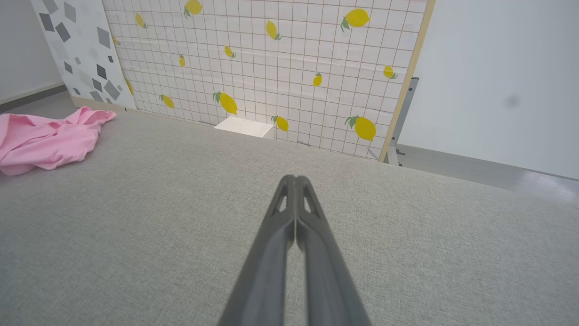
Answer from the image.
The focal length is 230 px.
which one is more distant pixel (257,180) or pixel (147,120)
Pixel (147,120)
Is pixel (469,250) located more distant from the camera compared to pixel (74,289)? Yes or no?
Yes
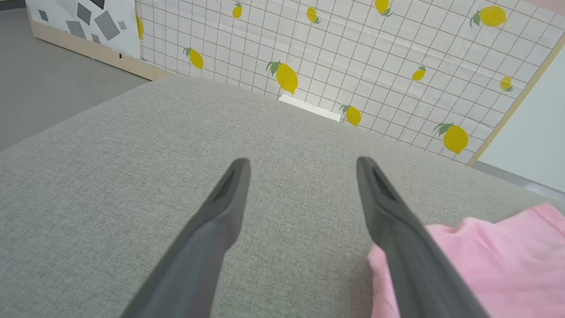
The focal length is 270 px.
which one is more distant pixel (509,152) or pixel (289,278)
Pixel (509,152)
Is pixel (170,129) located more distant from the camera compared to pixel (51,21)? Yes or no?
No
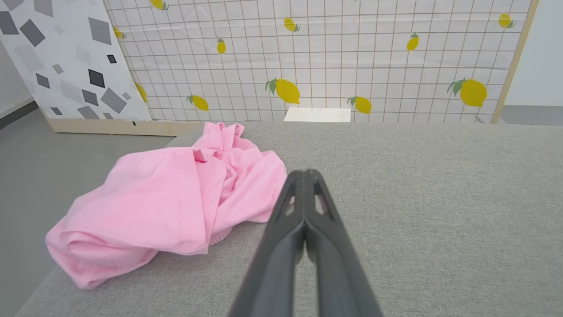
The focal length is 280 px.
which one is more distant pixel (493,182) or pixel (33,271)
Pixel (33,271)
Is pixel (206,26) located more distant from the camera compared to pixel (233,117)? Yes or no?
No
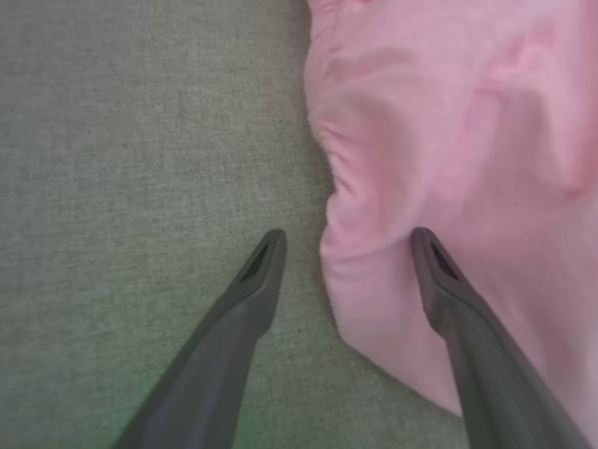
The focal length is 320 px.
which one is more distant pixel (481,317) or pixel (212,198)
Pixel (212,198)
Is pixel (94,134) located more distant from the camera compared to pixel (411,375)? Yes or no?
Yes
